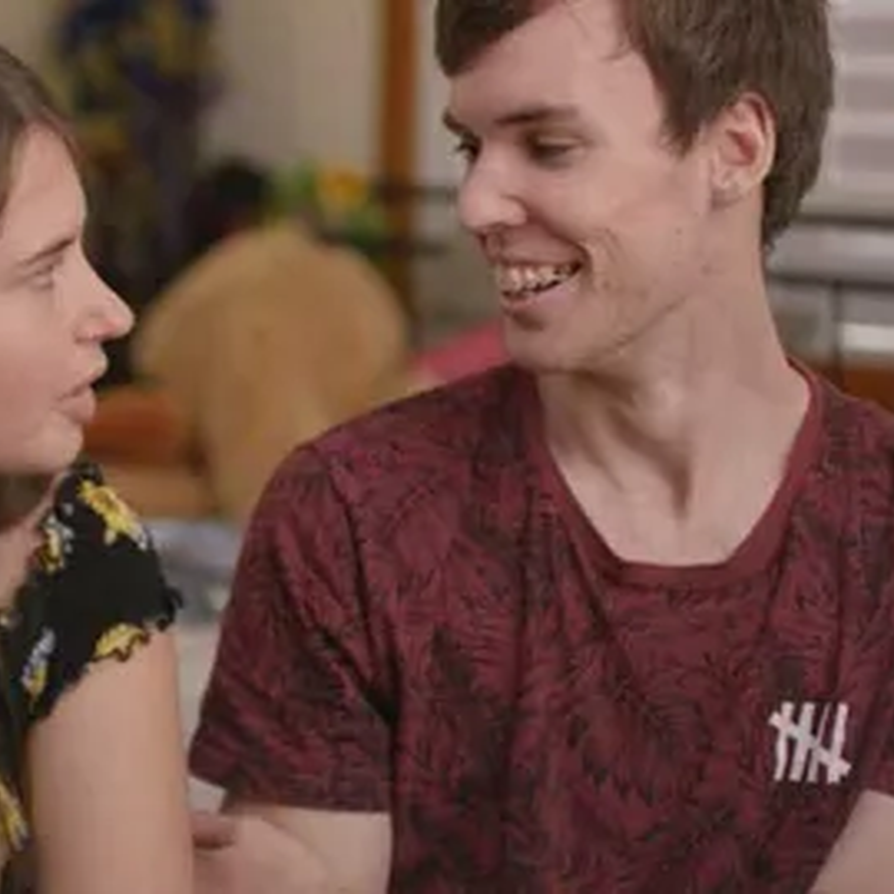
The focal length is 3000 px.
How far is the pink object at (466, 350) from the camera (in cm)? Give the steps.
Edge pixels: (414, 373), (503, 339)
Real size ~ 10.1 cm
Size in pixels = sqrt((503 - 414)**2 + (373 - 339)**2) = 95 px
Depth = focal length * real size / size in pixels = 3000 * 10.1 / 95 = 318.9 cm
